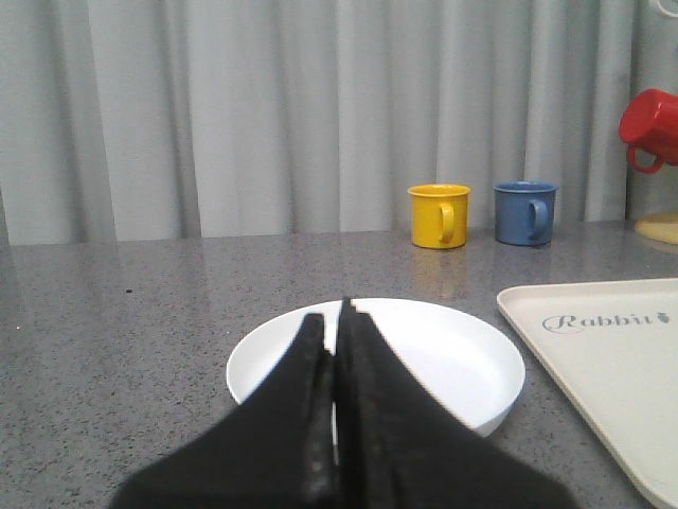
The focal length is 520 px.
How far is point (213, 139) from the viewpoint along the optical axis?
701mm

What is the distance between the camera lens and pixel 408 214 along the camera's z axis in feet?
2.439

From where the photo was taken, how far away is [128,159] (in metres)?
0.707

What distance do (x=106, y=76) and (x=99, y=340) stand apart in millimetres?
402

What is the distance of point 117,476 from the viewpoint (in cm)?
26.3

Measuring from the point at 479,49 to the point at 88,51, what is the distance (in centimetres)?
51.1

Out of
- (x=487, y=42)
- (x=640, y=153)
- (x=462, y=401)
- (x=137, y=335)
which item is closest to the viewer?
(x=462, y=401)

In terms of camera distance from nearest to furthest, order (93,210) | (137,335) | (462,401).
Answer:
1. (462,401)
2. (137,335)
3. (93,210)

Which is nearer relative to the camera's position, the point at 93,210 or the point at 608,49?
the point at 608,49

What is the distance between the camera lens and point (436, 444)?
67 mm

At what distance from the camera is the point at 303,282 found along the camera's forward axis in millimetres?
540

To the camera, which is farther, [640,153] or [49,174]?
[49,174]

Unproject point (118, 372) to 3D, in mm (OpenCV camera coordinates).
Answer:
(-156, 100, 369)

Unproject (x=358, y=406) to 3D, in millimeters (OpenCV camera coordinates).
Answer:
(3, 28, 82)

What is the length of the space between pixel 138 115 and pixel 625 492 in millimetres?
664

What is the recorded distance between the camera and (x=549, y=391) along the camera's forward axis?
32.2 centimetres

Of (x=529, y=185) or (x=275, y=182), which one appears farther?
(x=275, y=182)

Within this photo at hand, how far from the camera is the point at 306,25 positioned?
2.238 feet

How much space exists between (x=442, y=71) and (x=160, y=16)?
374 millimetres

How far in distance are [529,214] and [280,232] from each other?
0.332 meters

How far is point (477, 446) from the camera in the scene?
0.221 ft

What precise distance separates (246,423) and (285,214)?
0.664 metres

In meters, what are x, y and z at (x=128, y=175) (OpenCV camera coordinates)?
(-0.288, -0.076, 0.712)
